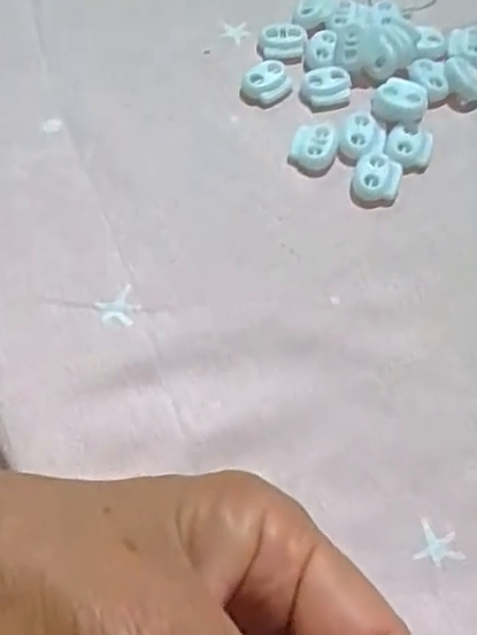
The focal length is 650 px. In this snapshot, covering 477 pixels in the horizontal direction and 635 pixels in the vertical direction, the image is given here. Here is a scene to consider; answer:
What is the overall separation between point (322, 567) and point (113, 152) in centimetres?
19.4

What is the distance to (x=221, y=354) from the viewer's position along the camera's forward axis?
9.14 inches

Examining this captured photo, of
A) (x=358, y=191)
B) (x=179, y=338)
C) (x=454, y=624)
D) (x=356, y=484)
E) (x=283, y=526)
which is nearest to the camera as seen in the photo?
(x=283, y=526)

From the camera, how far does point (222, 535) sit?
14.9cm

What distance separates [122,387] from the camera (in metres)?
0.229

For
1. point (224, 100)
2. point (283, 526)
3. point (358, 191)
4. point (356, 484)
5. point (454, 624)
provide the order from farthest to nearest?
1. point (224, 100)
2. point (358, 191)
3. point (356, 484)
4. point (454, 624)
5. point (283, 526)

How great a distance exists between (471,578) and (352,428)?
0.186ft

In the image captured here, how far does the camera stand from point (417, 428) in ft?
0.726

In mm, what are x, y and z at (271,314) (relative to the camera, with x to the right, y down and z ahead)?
(12, -1, 239)

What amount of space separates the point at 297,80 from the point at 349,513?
0.187 metres

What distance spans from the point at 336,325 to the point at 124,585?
13.5 centimetres

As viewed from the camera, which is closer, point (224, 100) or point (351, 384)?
point (351, 384)

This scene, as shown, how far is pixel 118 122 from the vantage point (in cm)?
28.3

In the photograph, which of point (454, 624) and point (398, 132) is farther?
point (398, 132)

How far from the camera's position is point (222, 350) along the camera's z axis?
232 millimetres

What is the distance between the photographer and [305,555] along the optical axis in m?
0.152

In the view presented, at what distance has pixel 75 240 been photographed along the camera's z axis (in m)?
0.260

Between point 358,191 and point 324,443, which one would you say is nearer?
point 324,443

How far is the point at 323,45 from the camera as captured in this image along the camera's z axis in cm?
29.4

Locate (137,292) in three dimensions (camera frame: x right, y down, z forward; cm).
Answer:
(-3.8, -1.0, 24.7)

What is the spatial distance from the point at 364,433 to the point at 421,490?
25 mm

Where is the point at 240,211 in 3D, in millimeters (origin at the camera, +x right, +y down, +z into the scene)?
(1, -42, 260)
